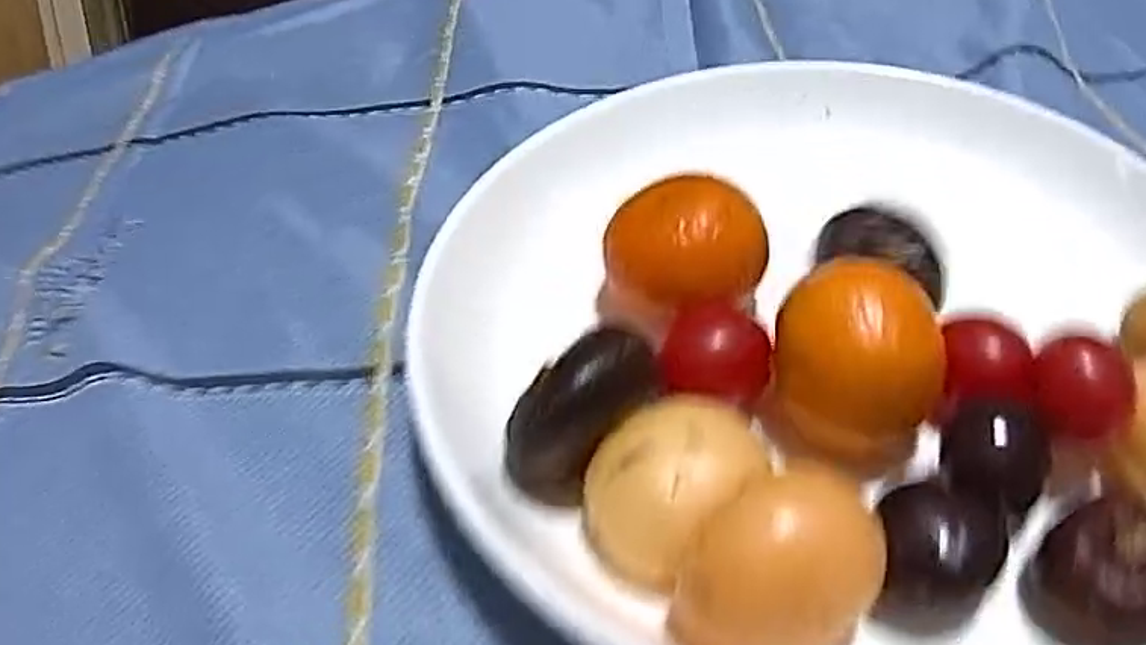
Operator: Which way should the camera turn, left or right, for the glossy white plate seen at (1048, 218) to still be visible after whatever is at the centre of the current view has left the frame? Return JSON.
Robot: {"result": "right"}
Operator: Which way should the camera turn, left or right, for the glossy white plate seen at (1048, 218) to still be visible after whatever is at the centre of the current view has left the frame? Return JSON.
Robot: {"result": "right"}
